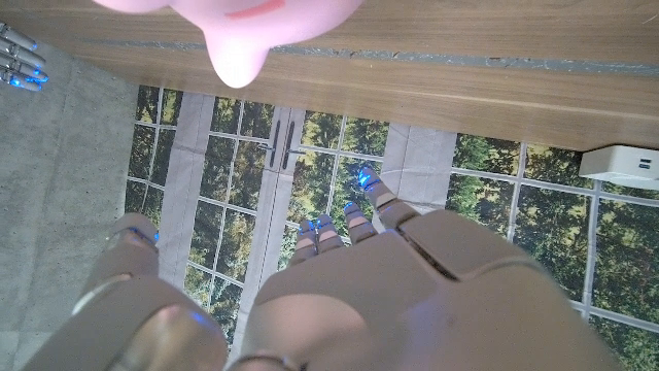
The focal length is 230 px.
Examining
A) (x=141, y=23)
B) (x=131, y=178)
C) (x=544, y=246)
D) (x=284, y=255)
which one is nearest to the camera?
(x=141, y=23)

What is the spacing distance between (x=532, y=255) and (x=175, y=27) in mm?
757

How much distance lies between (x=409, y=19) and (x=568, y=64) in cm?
17.4

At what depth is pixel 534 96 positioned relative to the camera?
12.22 inches

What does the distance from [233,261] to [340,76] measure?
22.07 inches

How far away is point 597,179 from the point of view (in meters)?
0.436

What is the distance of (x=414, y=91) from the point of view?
379mm

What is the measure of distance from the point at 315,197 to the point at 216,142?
37.5cm

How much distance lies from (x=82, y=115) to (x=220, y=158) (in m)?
0.468

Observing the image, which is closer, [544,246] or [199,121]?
[544,246]

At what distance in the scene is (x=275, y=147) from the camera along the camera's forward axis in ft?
2.160

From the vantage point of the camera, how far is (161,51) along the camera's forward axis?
0.492 m

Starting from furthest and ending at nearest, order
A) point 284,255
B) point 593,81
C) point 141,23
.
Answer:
point 284,255 > point 141,23 > point 593,81

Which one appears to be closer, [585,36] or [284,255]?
[585,36]

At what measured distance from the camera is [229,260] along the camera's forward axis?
0.695 meters

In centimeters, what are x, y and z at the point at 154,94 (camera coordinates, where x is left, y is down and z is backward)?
(61.9, -32.4, -84.2)

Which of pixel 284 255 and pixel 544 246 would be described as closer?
pixel 544 246

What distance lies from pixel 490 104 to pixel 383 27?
0.733 ft

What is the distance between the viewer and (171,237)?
0.779m

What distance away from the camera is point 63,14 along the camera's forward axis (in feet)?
1.437

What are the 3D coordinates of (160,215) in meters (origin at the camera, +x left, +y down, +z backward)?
(0.572, 0.080, -0.803)

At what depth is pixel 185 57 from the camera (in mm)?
487

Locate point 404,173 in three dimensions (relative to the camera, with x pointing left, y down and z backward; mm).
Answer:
(-187, -37, -542)
